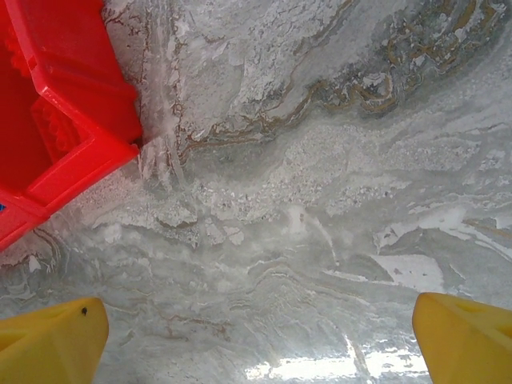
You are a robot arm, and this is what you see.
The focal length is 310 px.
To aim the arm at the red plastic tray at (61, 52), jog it 12.4 centimetres to the left and 6.9 centimetres up.
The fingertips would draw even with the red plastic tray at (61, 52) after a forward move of 14.6 centimetres.
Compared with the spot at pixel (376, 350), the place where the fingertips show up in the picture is higher.
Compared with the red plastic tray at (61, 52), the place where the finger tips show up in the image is lower.
